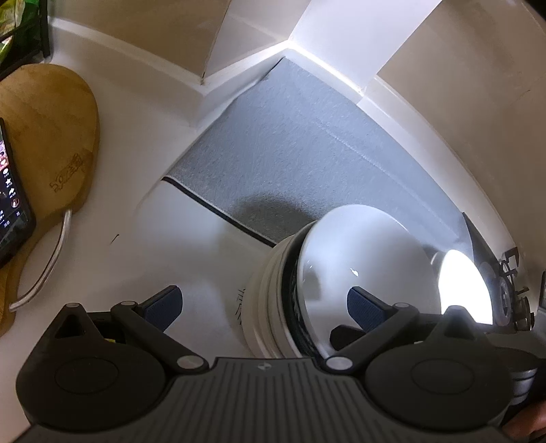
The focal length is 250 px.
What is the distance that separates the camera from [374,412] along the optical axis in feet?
0.138

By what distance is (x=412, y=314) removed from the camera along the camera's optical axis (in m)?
0.080

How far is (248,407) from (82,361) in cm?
4.9

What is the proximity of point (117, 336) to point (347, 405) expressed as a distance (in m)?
0.077

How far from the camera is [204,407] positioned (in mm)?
46

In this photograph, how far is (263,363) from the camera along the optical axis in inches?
2.44

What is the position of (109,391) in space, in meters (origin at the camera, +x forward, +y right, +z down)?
(0.044, -0.039, 0.040)

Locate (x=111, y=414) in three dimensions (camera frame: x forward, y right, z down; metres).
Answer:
(0.037, -0.035, 0.041)

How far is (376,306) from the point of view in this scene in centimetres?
10.1

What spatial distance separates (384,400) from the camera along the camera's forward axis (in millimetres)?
44

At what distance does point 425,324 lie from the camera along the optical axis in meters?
0.076

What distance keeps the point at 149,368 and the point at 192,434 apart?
0.079 ft

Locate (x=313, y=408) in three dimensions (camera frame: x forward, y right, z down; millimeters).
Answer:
(46, 10, 40)

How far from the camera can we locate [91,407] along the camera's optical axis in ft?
0.121

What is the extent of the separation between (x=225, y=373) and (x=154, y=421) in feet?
0.077

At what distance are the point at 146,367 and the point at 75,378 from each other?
0.022m

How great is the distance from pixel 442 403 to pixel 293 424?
0.035 m

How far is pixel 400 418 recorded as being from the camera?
0.038m
